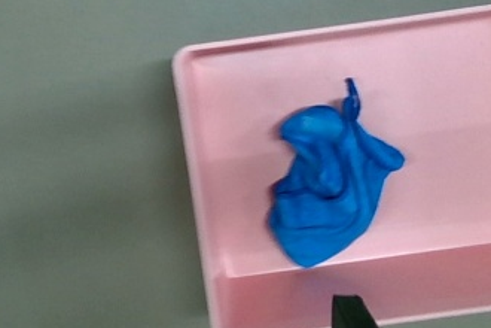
After a 50 centimetres push forward along its pointing axis, is the end effector still shy of the blue cloth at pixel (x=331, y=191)? Yes or no? no
Need to know: does aligning with the blue cloth require a leftward move of the jaws? Yes or no? no
